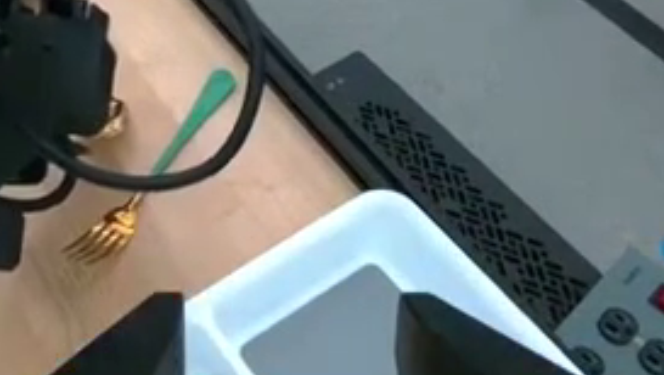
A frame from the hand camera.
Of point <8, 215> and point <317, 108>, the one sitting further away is point <317, 108>.
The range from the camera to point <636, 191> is 156.4 centimetres.
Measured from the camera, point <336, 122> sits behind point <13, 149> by 21.0 centimetres.
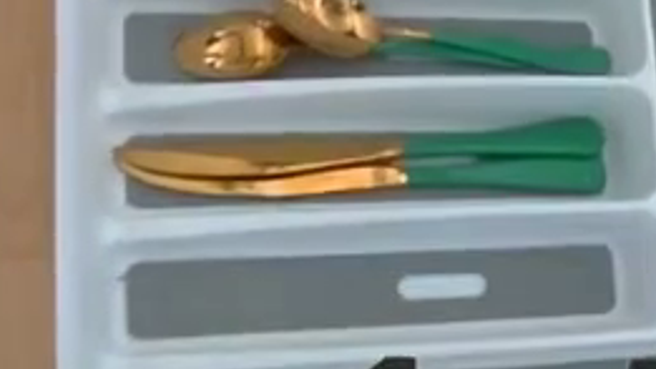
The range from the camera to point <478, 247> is 38.7 centimetres.
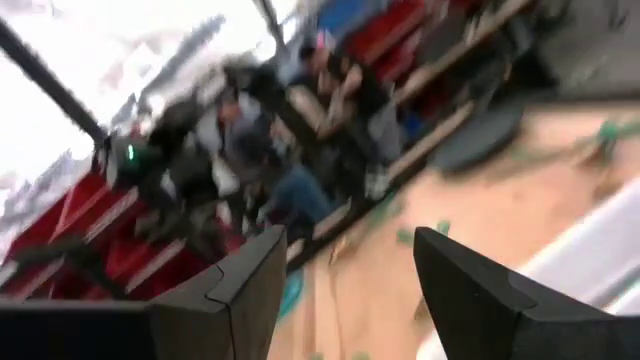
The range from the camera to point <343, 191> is 76.2 centimetres.
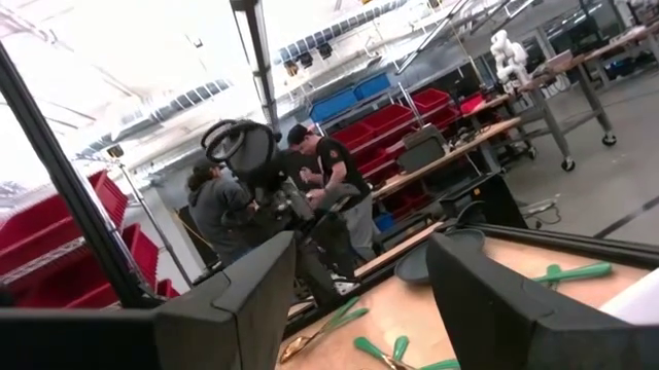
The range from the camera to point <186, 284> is 216.9 centimetres.
